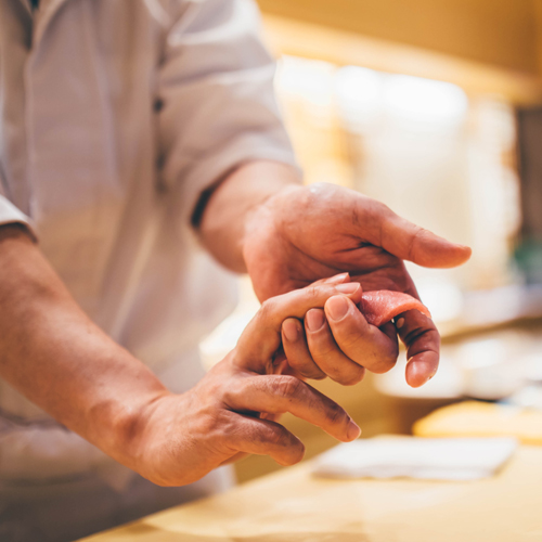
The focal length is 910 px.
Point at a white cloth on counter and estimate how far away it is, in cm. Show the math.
Location: (417, 457)
Opposite edges: (315, 462), (515, 449)
Size in pixels = √((515 - 315)² + (462 - 449)²) = 200 px
Real size ≈ 22.0 cm
Distance = focal length · real size / size in pixels = 910 · 22.0 / 200 = 100.1 cm
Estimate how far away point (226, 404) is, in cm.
73.9
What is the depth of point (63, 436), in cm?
96.2
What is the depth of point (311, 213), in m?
0.817
